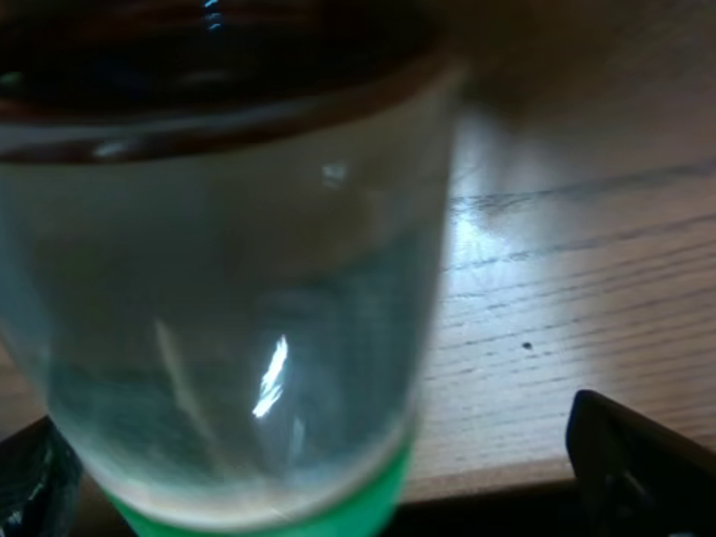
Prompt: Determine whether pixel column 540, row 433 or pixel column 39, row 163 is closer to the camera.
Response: pixel column 39, row 163

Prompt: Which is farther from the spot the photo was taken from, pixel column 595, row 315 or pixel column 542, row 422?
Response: pixel column 542, row 422

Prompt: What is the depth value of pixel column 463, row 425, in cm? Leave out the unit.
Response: 16.7

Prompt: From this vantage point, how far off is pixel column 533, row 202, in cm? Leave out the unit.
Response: 11.3

